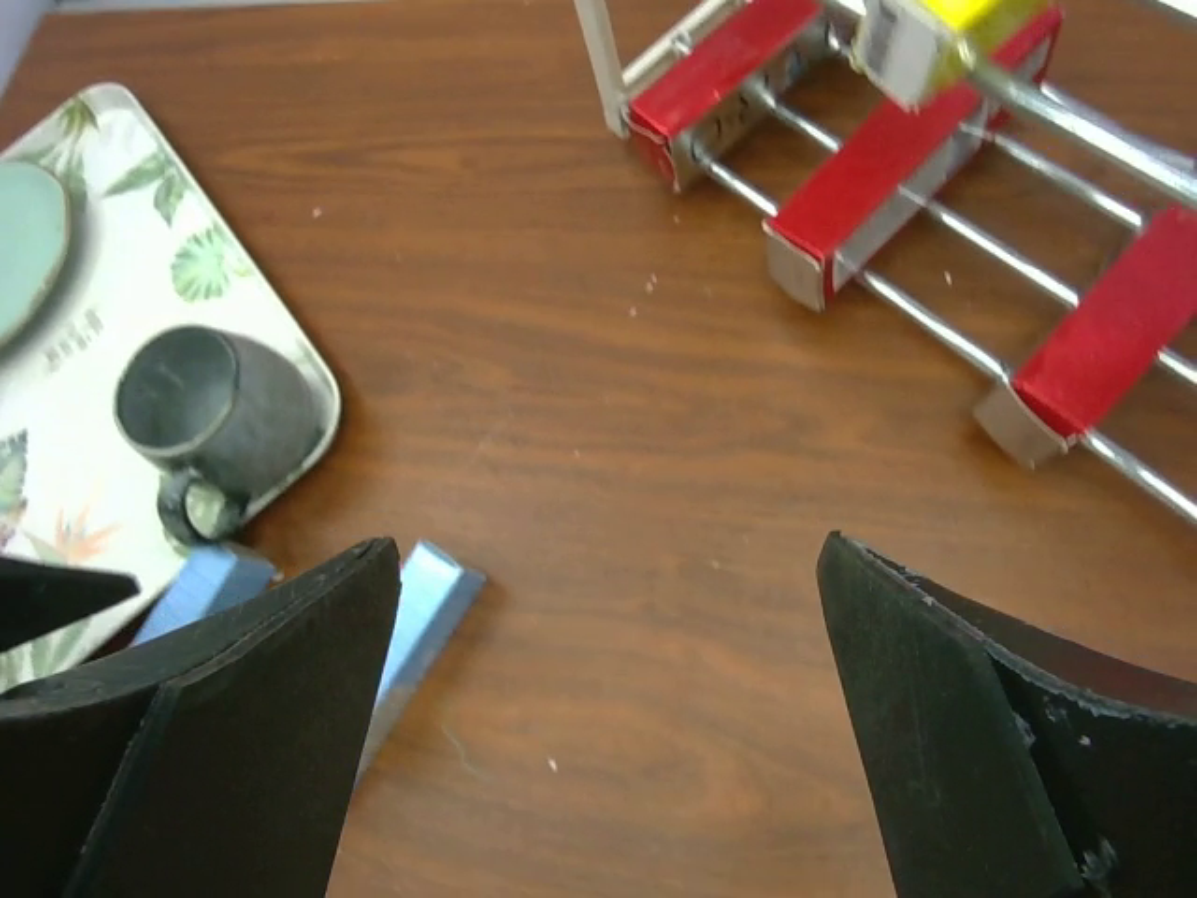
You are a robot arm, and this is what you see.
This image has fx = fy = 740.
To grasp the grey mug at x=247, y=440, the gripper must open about 3.8in.
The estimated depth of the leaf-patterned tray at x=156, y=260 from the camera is 22.2in.
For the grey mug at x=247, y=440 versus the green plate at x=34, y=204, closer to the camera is the grey mug.
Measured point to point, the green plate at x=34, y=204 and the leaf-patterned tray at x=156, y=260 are 5.2in apart.
